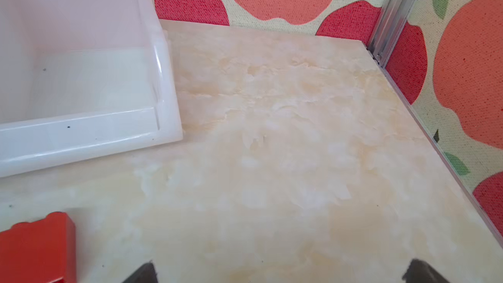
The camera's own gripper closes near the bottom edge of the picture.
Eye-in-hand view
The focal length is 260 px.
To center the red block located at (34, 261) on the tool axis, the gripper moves 13 cm left and 3 cm down.
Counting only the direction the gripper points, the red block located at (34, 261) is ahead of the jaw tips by 3 cm.
